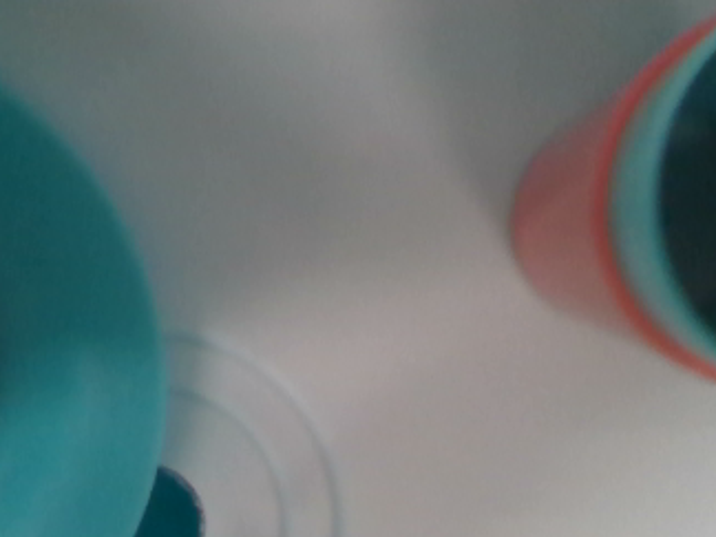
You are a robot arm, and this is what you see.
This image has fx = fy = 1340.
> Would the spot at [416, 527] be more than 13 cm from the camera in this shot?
yep
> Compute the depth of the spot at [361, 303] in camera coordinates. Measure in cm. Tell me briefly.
That's 20 cm.
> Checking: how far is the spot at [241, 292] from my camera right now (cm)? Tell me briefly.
20 cm from the camera.
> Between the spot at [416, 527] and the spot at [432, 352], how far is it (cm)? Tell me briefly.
About 3 cm.
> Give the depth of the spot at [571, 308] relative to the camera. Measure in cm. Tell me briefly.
Looks like 19 cm.
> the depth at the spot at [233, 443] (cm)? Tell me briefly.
Its depth is about 20 cm.
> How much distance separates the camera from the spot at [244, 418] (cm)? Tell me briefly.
Somewhere near 20 cm.
